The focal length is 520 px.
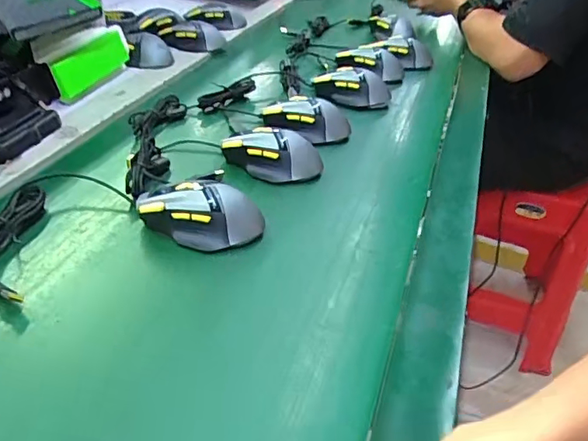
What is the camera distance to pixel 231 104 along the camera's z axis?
704 millimetres

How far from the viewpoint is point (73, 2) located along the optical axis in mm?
637

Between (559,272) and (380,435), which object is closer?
(380,435)

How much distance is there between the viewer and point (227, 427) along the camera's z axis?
0.52m

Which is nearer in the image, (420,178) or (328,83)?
(420,178)

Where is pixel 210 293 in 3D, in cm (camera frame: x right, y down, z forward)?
(-7.8, 6.8, 48.2)

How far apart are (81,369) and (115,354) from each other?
0.03 m

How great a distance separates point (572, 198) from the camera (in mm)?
1109

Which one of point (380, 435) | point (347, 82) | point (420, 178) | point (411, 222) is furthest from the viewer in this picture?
point (347, 82)

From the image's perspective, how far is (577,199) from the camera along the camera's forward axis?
1.11 metres

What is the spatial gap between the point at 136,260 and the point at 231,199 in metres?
0.10

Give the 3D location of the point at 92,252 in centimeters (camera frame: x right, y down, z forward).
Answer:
(-17.7, 2.8, 45.2)

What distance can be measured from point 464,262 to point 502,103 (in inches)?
21.68

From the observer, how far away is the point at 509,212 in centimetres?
111.2

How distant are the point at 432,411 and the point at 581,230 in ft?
3.10

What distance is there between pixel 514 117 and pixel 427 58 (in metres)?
0.20

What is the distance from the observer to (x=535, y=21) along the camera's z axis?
89.7 centimetres

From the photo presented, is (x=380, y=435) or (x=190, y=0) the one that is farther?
(x=190, y=0)

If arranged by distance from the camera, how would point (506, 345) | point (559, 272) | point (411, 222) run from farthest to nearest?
point (506, 345), point (559, 272), point (411, 222)

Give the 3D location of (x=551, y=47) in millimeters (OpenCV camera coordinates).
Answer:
(447, -301, 898)

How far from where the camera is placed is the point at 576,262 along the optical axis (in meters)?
1.16

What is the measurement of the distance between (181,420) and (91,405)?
3.39 inches

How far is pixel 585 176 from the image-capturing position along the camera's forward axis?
1.08 meters
